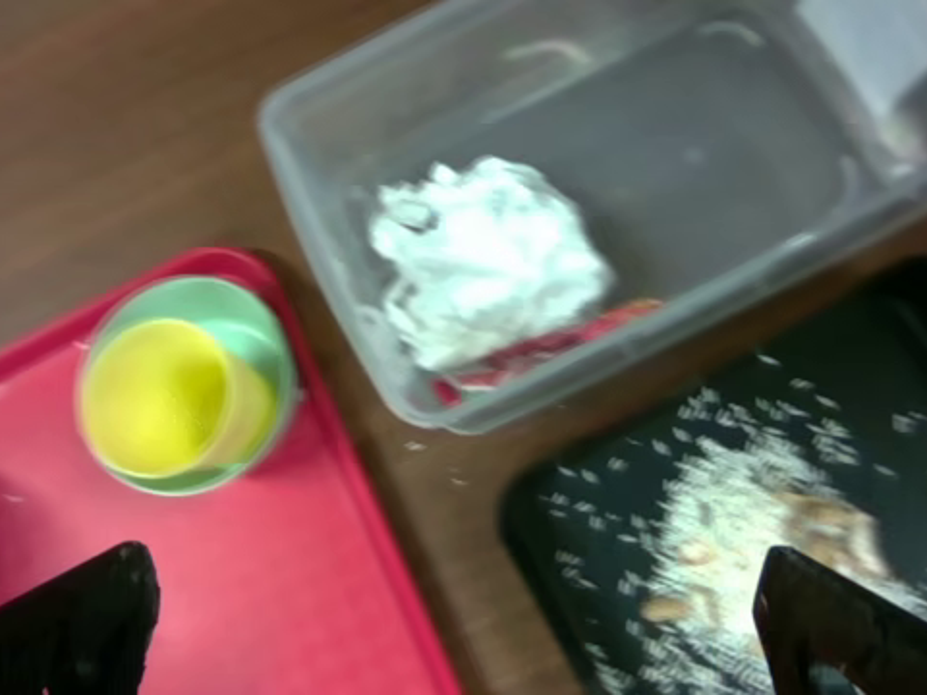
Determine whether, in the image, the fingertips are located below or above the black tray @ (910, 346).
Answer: below
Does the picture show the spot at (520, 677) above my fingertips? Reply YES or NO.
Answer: NO
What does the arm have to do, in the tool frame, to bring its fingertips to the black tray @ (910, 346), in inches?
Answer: right 9.8 inches, down 2.8 inches and forward 9.5 inches
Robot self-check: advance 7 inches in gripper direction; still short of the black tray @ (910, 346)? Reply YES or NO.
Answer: YES
